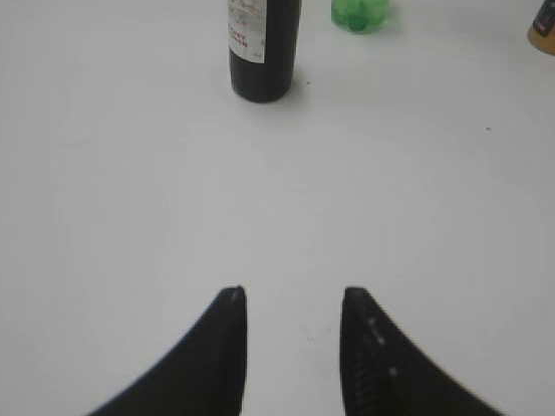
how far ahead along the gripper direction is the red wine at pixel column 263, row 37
Close to 32 cm.
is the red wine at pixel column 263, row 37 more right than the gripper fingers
nope
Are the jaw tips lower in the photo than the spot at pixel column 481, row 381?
Nope.
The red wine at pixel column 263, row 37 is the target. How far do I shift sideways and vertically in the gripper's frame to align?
Go 2 cm left and 5 cm up.
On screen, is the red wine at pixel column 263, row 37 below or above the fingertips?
In the picture, the red wine at pixel column 263, row 37 is above the fingertips.
